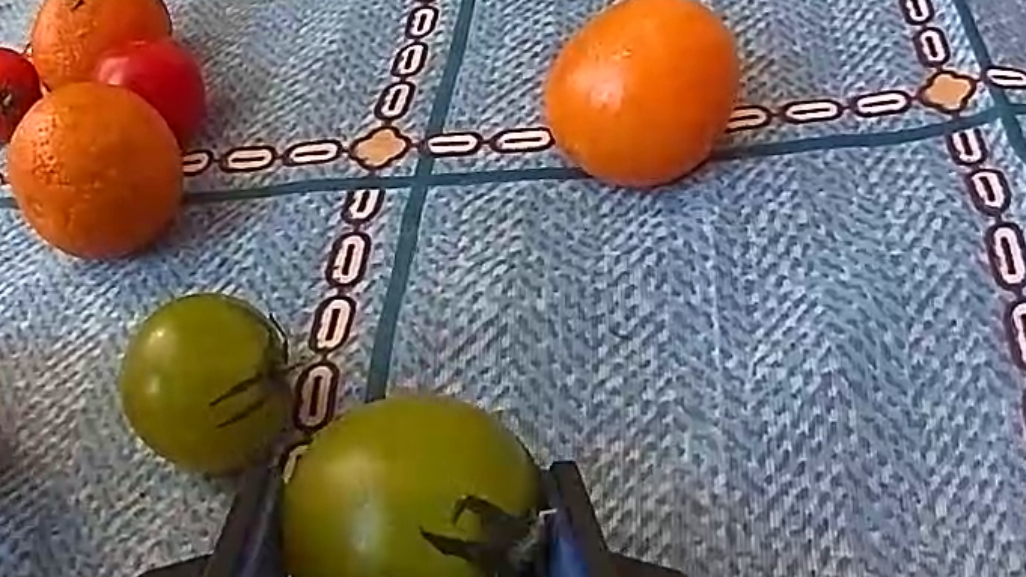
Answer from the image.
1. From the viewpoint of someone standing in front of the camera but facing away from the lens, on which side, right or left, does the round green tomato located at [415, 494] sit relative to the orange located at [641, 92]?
left
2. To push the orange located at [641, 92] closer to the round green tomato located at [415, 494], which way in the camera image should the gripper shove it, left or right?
left
